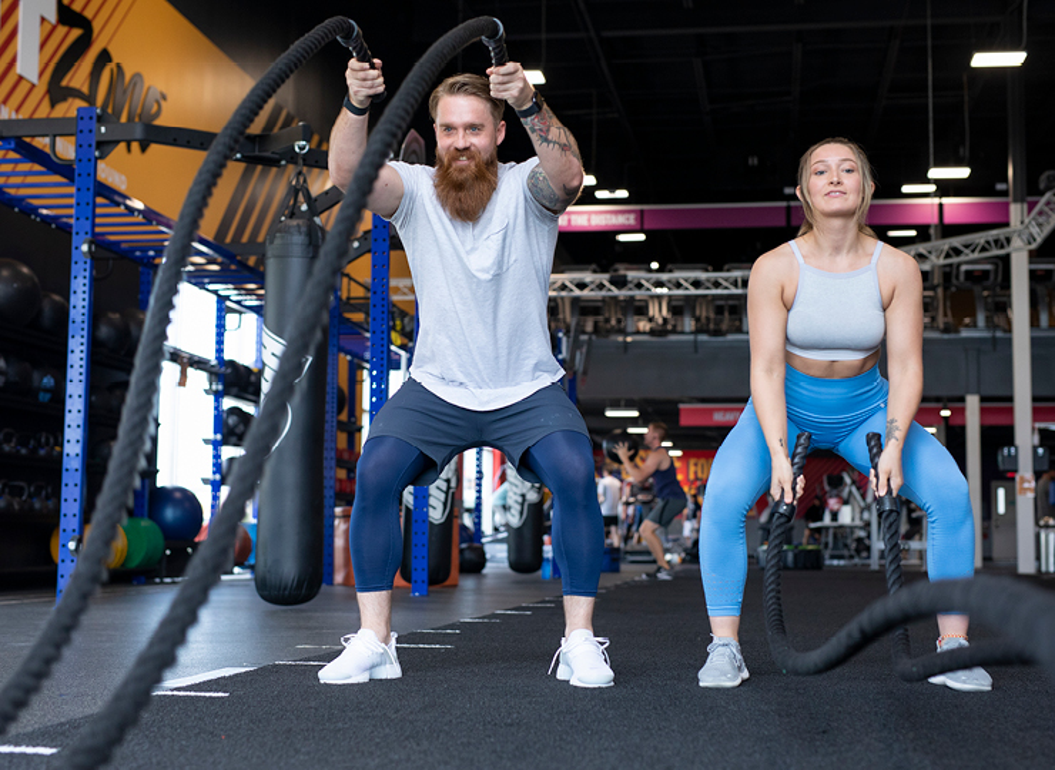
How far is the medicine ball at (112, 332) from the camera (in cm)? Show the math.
Edge pixels: (112, 311), (113, 352)
Physical span: about 29.3 cm
Span in pixels = sqrt((113 - 112)^2 + (352 - 311)^2) = 41 px
Focal length: about 990 px
Distance = focal length * physical span / span in pixels = 990 * 29.3 / 41 = 707.5 cm
